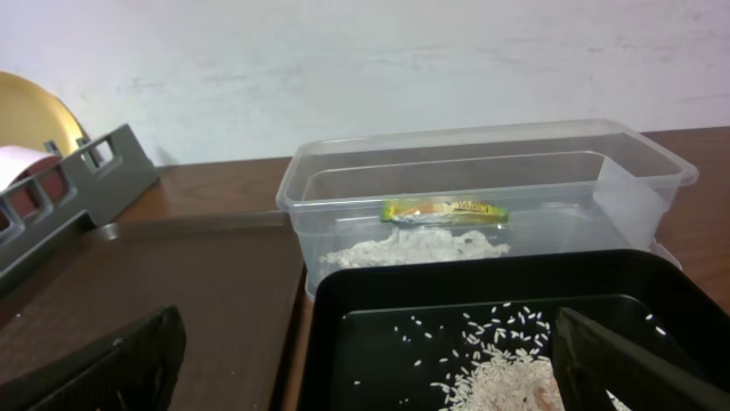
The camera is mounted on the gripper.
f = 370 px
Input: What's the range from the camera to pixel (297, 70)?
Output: 561 mm
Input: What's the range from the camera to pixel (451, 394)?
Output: 247 mm
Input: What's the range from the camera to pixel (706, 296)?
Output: 244 mm
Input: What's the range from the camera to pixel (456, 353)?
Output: 274 mm
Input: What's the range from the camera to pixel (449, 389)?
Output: 250 mm
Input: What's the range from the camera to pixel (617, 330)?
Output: 277 mm
